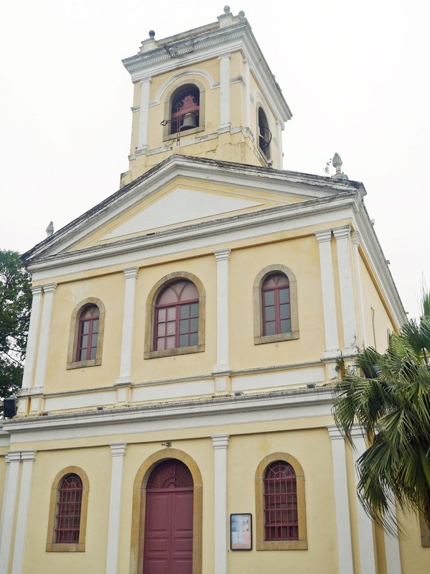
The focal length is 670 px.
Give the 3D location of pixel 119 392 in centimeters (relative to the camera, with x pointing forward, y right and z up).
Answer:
(1718, -244, -270)

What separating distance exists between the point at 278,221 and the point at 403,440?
307 inches

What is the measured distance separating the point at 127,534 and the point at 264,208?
8691 mm

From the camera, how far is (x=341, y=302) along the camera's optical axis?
50.7 feet

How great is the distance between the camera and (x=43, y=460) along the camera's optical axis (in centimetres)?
1774

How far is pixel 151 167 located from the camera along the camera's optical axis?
68.4 feet

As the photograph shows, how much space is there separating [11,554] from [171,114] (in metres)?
13.7

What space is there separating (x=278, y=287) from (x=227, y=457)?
428cm

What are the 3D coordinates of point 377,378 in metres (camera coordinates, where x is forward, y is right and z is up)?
(11.48, 2.82, -1.59)

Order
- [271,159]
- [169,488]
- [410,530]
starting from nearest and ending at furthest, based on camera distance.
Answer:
[410,530] → [169,488] → [271,159]

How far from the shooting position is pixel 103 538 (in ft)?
52.9

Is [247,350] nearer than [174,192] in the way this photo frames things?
Yes

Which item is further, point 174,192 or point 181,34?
point 181,34

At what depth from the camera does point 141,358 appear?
17.4 m

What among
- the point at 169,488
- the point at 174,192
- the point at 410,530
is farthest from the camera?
the point at 174,192

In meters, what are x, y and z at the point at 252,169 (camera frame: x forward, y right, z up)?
(17.65, 0.98, 3.08)

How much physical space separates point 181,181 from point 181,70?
16.6 feet

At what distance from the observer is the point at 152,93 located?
73.0 feet

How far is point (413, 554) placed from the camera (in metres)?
13.5

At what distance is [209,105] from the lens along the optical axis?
20.9 metres

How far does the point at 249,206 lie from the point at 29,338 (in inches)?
291

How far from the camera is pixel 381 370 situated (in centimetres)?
1149

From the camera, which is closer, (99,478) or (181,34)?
(99,478)
